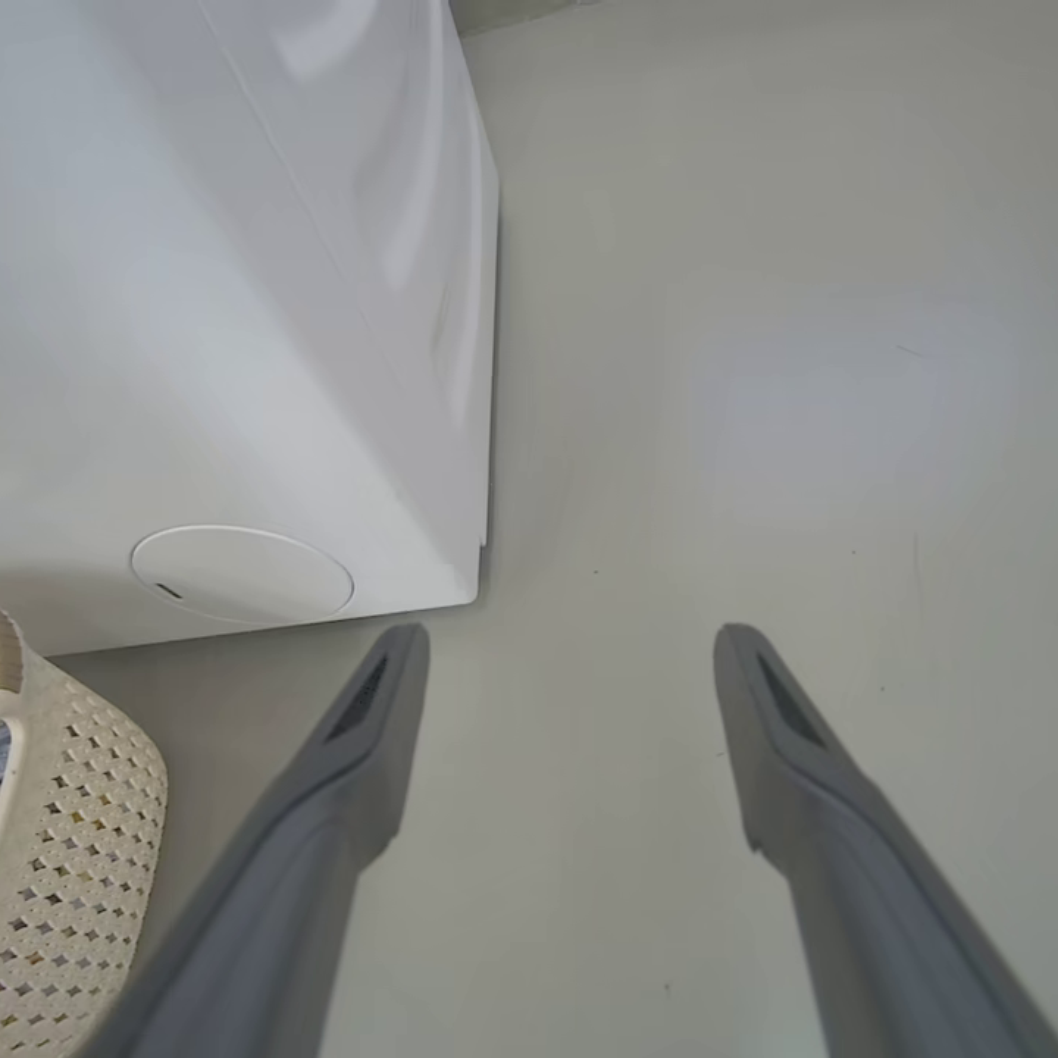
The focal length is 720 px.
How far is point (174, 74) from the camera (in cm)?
18.5
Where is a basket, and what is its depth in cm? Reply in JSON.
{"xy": [78, 794], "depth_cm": 32.4}
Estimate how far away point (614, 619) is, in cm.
39.1
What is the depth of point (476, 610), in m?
0.417
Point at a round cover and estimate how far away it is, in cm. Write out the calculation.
Location: (240, 573)
Endpoints: (132, 555), (352, 594)
Size in pixels = √((352 - 132)² + (594 - 555)²) = 223 px
Real size ≈ 10.6 cm
Distance = focal length × real size / size in pixels = 720 × 10.6 / 223 = 34.2 cm
